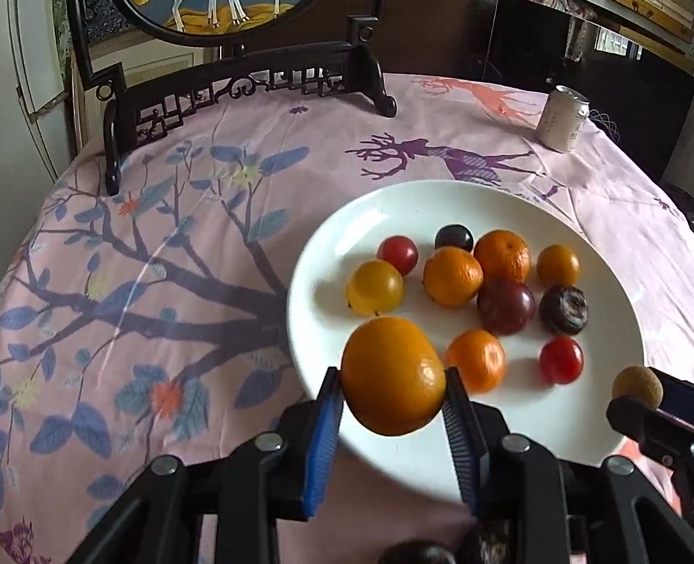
[INFO] d(the large orange fruit at (x=394, y=384), the round table at (x=102, y=335)): 24.7 cm
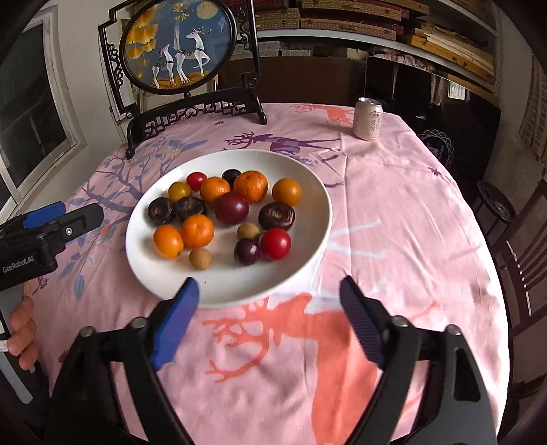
[INFO] d(the drink can at (x=368, y=119), the white plate at (x=308, y=178)): 25.0 cm
